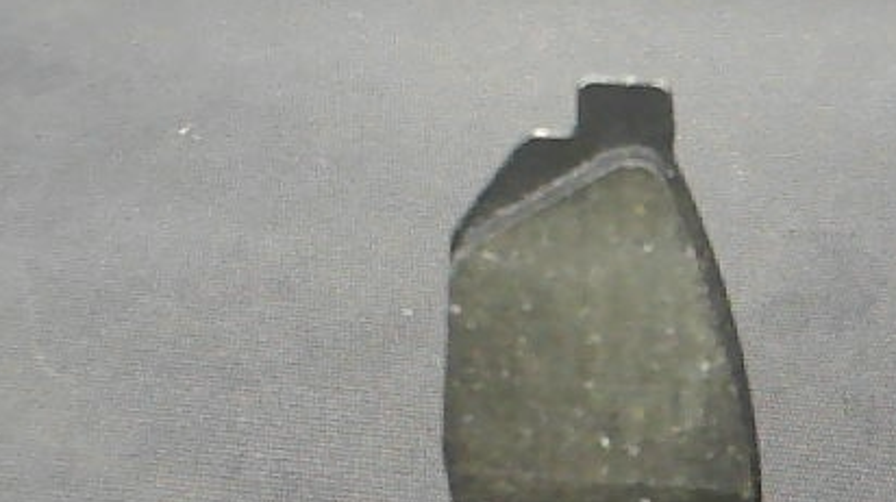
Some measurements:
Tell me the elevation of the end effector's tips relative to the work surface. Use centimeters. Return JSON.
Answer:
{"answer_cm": 19.9}
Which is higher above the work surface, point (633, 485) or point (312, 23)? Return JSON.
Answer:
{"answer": "point (633, 485)"}
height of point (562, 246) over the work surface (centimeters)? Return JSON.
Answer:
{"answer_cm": 23.0}
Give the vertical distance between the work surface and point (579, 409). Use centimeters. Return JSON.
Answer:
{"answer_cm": 21.8}
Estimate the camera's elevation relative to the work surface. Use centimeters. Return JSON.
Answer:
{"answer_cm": 30.8}
